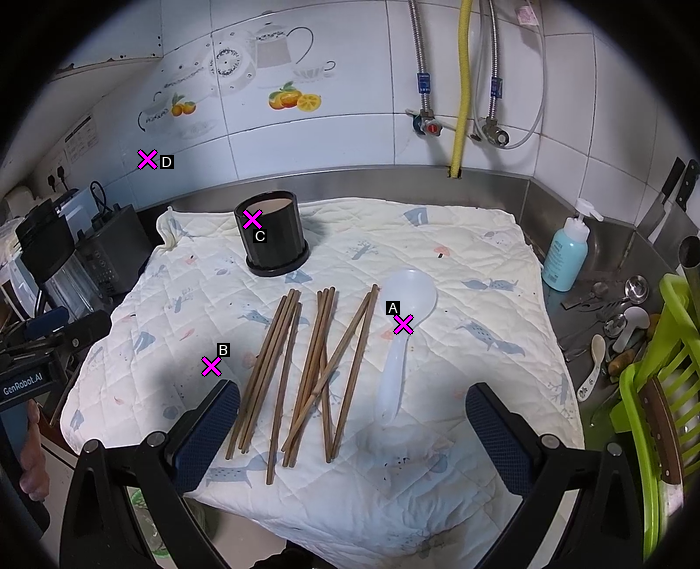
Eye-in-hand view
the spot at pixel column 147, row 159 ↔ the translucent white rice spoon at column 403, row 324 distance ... 675 mm
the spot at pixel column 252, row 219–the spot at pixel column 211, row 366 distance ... 213 mm
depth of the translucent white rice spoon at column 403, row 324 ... 333 mm
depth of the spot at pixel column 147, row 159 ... 436 mm
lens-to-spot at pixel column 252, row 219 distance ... 360 mm
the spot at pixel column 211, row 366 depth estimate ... 305 mm
